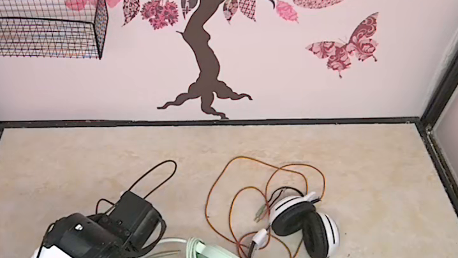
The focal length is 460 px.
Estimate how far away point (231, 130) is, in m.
1.239
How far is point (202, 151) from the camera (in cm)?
117.6
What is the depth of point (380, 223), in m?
1.044
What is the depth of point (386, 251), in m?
1.001
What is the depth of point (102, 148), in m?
1.189
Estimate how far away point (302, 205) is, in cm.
96.8
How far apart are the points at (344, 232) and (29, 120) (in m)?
0.864
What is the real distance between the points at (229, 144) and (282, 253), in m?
0.341
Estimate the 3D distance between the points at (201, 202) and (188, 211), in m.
0.038
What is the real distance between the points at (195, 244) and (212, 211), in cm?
29.9
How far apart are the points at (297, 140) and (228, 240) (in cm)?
35.3
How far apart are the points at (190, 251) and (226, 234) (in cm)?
27.8
